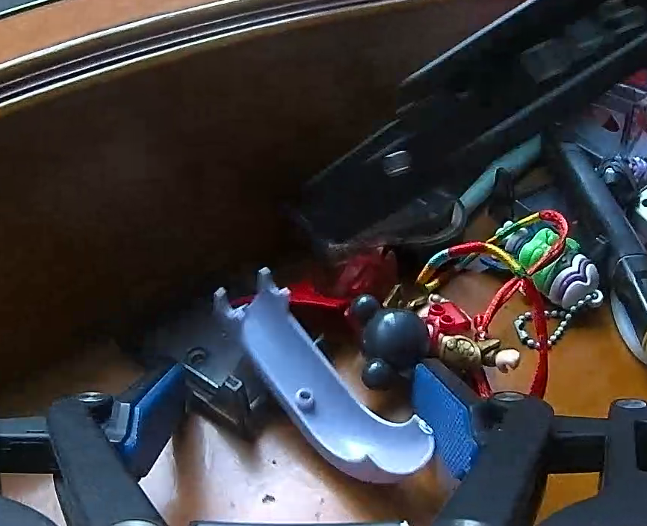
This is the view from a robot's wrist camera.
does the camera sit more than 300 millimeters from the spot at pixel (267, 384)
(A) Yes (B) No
(B)
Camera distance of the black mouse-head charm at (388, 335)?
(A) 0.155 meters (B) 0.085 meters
(A)
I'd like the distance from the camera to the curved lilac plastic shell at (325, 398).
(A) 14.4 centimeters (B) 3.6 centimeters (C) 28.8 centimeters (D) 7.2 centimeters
(A)
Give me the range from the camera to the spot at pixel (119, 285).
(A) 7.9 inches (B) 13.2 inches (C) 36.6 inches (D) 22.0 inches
(A)
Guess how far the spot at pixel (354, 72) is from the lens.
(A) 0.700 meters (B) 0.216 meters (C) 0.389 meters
(B)
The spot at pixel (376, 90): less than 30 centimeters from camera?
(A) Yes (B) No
(A)
